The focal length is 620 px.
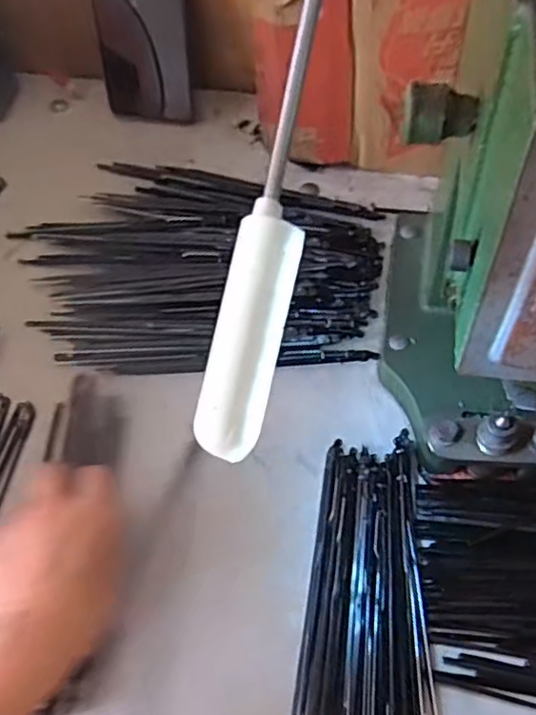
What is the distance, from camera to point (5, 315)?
0.491 metres

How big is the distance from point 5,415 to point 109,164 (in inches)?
9.69

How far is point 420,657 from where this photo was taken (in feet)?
1.047

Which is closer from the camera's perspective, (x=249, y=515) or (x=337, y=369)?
(x=249, y=515)

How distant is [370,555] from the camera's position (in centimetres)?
35.8

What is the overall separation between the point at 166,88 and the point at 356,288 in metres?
0.267

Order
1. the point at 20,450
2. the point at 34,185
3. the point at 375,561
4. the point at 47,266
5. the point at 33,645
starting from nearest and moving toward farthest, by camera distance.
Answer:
the point at 33,645 → the point at 375,561 → the point at 20,450 → the point at 47,266 → the point at 34,185

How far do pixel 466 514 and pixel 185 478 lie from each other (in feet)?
0.594

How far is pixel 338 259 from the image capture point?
48.8cm

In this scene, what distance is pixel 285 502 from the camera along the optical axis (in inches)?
15.48

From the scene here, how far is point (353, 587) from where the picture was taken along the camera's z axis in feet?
1.144

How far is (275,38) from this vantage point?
0.494 meters

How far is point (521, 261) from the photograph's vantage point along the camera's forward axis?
8.33 inches

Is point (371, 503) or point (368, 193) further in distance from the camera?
point (368, 193)

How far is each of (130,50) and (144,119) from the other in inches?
2.02

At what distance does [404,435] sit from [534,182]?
0.806 feet

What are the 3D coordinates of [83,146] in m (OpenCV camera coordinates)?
(-0.153, -0.173, 0.601)

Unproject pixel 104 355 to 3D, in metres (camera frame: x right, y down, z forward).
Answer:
(-0.113, 0.003, 0.466)

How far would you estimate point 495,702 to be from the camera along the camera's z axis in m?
0.310

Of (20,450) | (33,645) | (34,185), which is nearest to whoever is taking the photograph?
(33,645)

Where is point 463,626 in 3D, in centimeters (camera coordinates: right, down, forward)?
(11.5, 15.8, 33.3)

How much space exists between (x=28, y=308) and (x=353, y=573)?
31.0cm

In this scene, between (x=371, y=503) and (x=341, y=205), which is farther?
(x=341, y=205)
